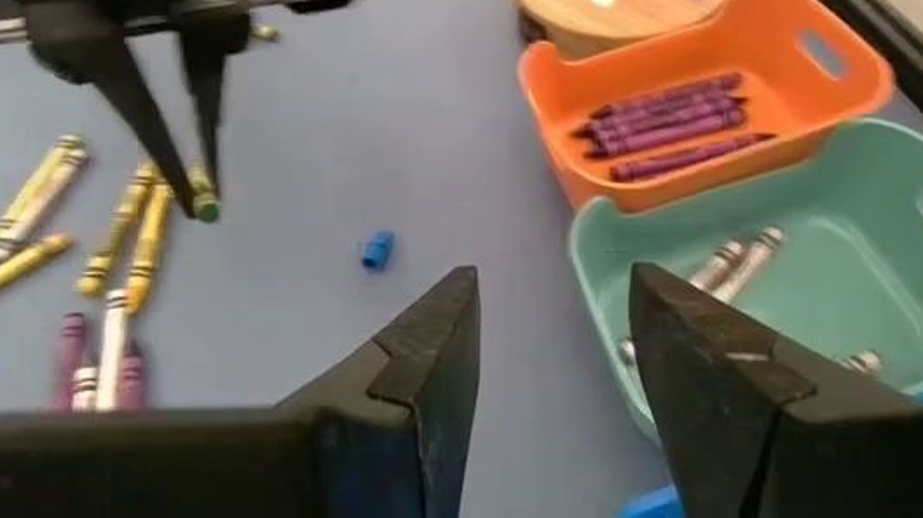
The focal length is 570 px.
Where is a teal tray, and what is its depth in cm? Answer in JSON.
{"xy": [909, 274], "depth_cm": 24.5}
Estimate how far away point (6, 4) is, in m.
0.20
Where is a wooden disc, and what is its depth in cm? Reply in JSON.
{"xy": [592, 6], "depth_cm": 34.1}
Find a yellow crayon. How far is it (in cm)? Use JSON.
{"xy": [49, 248], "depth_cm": 30.8}
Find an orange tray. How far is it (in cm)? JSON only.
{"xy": [754, 39], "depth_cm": 31.4}
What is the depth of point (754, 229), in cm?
27.2
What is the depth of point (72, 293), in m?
0.30
